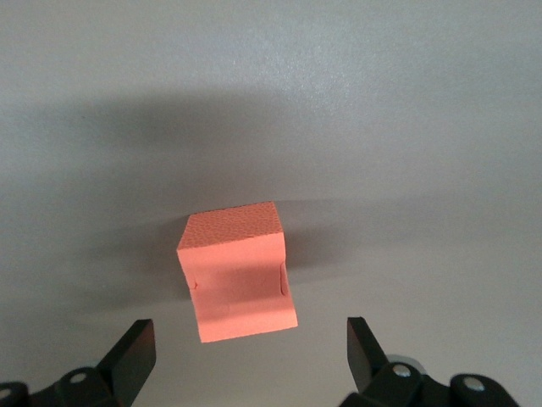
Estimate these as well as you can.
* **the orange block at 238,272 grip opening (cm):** 5.7
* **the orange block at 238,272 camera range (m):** 0.185
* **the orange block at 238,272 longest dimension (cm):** 8.1
